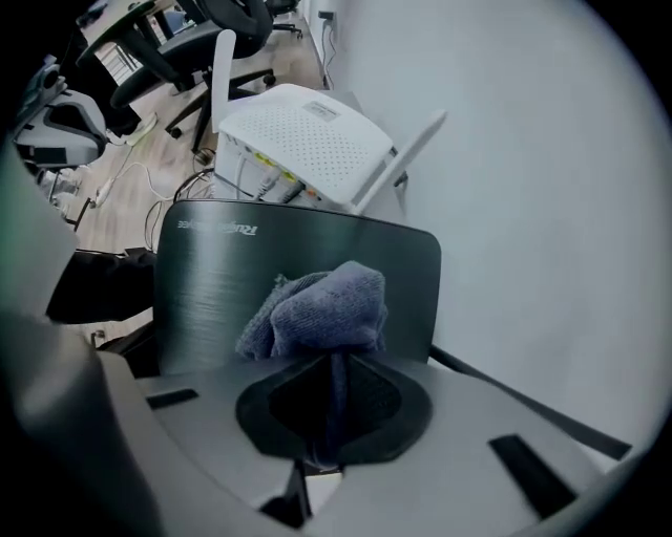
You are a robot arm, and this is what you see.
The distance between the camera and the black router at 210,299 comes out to 9.7 cm.
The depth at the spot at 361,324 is 9.3 cm.
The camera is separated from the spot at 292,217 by 11.1 cm.
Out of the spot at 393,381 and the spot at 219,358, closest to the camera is the spot at 393,381.
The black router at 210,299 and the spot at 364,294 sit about 11.0 cm from each other.
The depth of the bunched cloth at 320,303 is 9.4 cm.
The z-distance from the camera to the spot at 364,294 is 9.5 cm.
